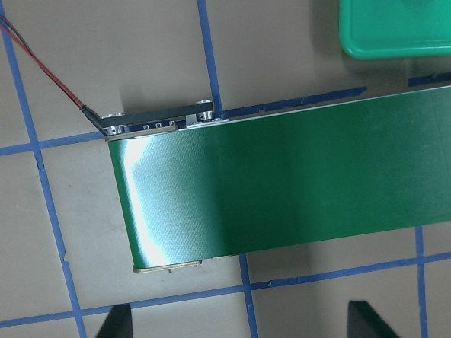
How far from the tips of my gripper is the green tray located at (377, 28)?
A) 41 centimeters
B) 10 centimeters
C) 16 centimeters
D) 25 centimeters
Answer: A) 41 centimeters
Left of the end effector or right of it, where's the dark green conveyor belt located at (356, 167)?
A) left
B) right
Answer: B) right
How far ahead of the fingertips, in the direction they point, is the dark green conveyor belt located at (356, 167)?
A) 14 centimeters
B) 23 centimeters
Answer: B) 23 centimeters
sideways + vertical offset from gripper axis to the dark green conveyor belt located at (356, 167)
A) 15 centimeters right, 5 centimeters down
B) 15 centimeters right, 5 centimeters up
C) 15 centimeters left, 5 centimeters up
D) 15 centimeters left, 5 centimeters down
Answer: B) 15 centimeters right, 5 centimeters up
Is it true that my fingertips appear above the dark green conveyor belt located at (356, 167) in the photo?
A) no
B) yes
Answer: A) no
